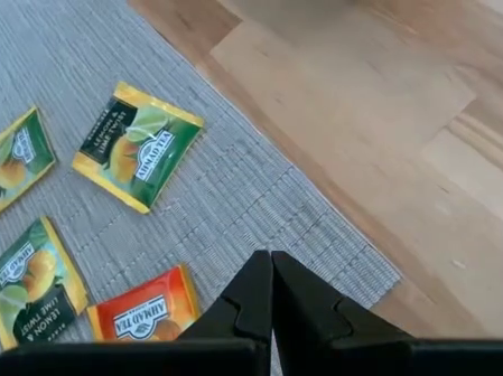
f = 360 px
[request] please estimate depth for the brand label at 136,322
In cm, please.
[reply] 18.4 cm
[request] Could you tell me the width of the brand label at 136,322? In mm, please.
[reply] 16 mm
